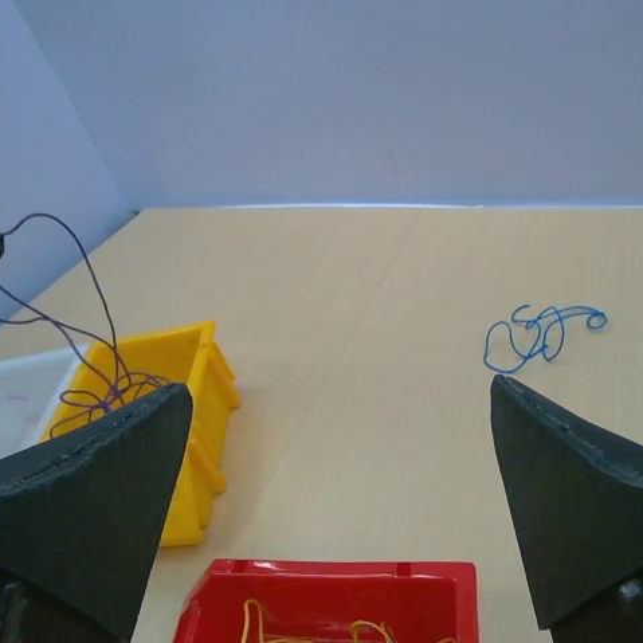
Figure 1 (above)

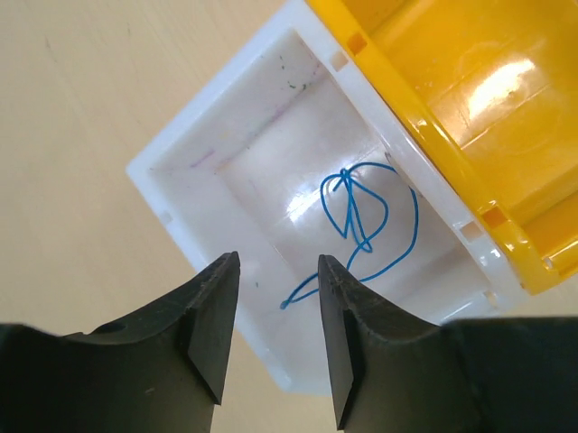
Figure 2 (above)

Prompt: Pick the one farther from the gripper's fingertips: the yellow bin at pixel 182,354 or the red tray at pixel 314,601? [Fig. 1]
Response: yellow bin

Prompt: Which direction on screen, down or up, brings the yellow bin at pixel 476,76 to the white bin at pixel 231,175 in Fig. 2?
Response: down

